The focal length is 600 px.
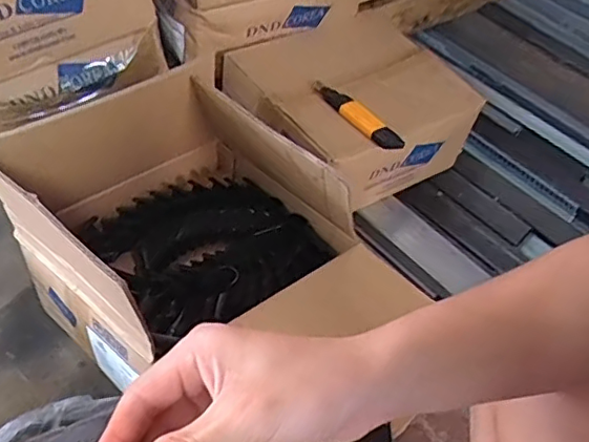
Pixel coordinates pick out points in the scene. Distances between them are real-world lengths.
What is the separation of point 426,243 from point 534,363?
61.9 cm

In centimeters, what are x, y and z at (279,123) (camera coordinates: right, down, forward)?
(-2.2, -14.1, 88.5)

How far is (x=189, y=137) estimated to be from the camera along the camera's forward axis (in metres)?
0.857

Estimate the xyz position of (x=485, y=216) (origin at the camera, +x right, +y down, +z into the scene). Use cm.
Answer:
(32.4, -0.6, 102.8)

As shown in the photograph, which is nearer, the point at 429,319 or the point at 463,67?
the point at 429,319

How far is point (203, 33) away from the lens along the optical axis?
0.949 metres

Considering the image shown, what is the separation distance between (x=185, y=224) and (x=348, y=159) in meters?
0.247

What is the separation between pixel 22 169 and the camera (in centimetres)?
87.8

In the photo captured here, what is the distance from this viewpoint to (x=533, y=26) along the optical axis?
162.0 cm

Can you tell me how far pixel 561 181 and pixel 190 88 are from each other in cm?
67.6

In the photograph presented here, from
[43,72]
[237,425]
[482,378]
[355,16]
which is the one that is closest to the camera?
[237,425]

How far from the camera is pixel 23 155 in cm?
88.0

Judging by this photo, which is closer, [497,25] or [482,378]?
[482,378]

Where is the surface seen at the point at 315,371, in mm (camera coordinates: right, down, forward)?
(10, 72, 284)

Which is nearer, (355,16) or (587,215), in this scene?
(587,215)

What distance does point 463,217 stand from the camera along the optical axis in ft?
3.369

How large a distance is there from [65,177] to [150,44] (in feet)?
0.771

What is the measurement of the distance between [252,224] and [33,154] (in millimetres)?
343

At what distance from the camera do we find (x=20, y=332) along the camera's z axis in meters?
0.851

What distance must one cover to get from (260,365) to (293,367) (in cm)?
1.6

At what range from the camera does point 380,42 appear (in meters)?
1.239

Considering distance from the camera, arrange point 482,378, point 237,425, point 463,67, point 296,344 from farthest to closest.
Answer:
point 463,67
point 482,378
point 296,344
point 237,425

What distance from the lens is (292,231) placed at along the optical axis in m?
0.812
